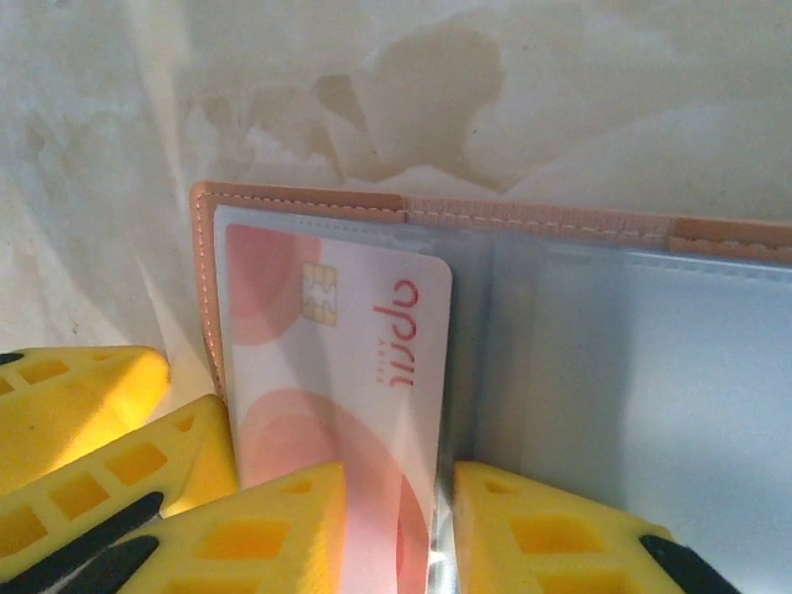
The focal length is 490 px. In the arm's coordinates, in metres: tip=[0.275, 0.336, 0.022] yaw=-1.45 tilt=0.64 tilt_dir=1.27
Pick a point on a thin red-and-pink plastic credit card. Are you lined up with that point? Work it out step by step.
Thin red-and-pink plastic credit card: pixel (334, 359)
Where the gripper would land if lowered straight down: (399, 486)
Error right in the image ~ -0.012 m
Error up in the image ~ 0.025 m
Image right, in the arm's axes = (cos(yaw), sin(yaw)) = (cos(-1.45), sin(-1.45)) = (0.121, -0.993)
Image up, in the arm's axes = (-sin(yaw), cos(yaw)) = (0.993, 0.121)
Move = error right * image right + error up * image up = -0.012 * (0.121, -0.993) + 0.025 * (0.993, 0.121) = (0.023, 0.015) m
Goal = tip + move = (0.275, 0.336) + (0.023, 0.015) = (0.298, 0.351) m
Length of the move = sqrt(0.023**2 + 0.015**2) = 0.027 m
Lined up (within 0.02 m)? 0.027 >= 0.02, so no
